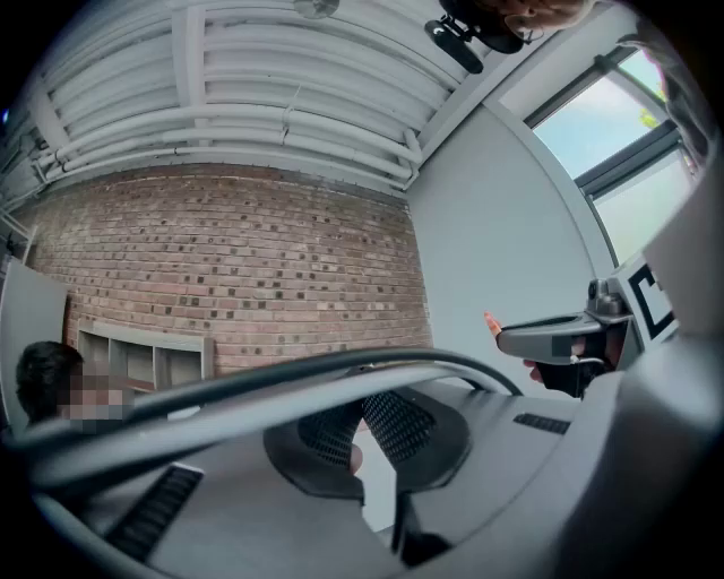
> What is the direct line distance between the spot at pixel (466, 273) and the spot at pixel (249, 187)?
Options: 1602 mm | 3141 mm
1602 mm
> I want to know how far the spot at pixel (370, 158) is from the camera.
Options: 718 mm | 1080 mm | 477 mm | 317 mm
1080 mm
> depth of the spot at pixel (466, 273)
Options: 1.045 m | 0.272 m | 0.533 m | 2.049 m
1.045 m
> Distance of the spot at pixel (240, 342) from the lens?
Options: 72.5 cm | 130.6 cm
72.5 cm
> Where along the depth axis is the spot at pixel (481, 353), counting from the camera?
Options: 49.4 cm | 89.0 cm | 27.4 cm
89.0 cm
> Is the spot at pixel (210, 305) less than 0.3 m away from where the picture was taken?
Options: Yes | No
No
